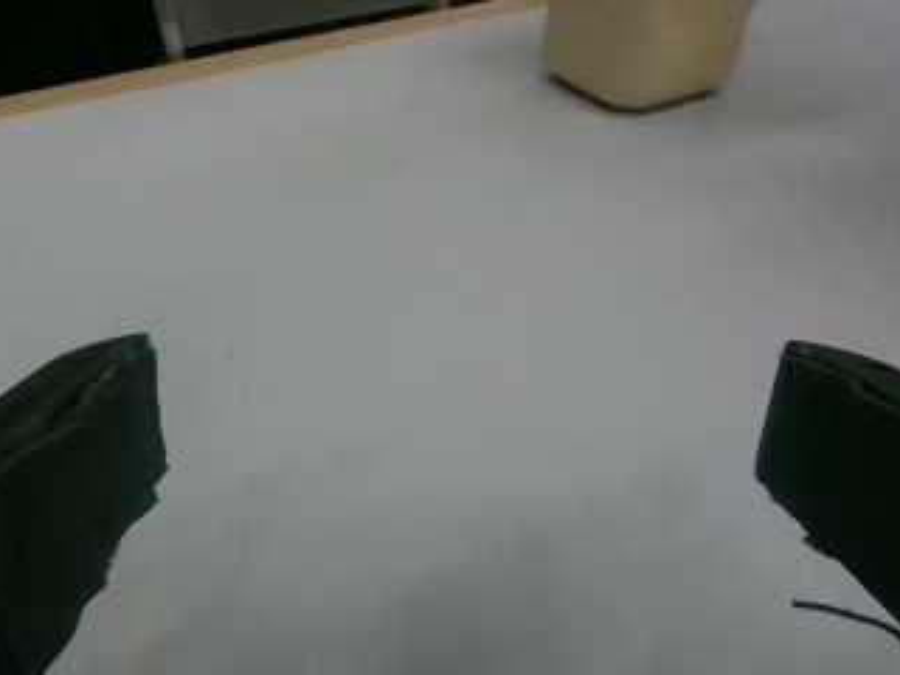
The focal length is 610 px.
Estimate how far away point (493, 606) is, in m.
0.135
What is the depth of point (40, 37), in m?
1.403
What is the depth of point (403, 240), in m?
0.238
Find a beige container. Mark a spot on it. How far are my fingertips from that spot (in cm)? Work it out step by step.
Where the fingertips would meet: at (454, 378), depth ≈ 11.4 cm
Beige container: at (645, 52), depth ≈ 28.7 cm
Ahead = object depth - fingertip depth = 28.7 - 11.4 = 17.3 cm
Right of the fingertips ≈ 10.5 cm
Down from the fingertips ≈ -14.3 cm
Distance = sqrt(ahead^2 + right^2 + down^2) = sqrt(17.3^2 + 10.5^2 + (-14.3)^2) = 24.8 cm
